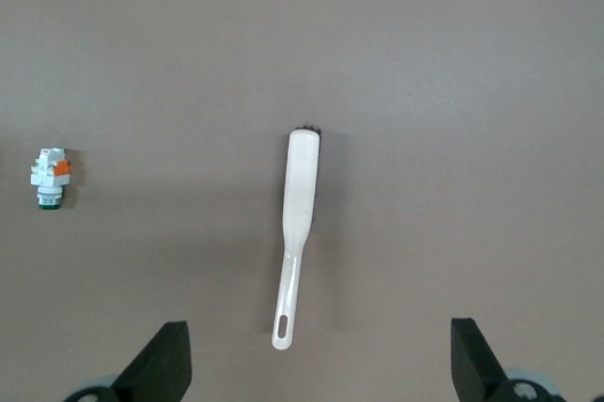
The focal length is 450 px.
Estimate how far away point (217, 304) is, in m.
0.63
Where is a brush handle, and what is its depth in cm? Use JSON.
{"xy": [282, 338], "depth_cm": 56.6}
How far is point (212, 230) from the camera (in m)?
0.62
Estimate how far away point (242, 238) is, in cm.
62.2
